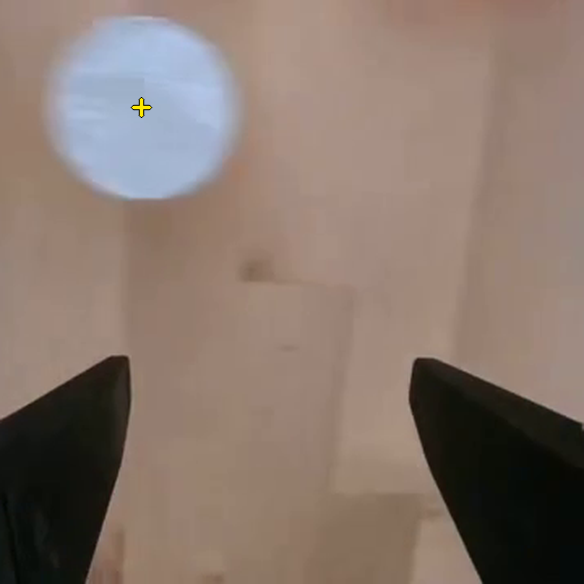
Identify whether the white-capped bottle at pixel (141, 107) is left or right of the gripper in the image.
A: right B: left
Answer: B: left
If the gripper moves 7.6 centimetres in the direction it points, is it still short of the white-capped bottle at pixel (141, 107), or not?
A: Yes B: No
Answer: B: No
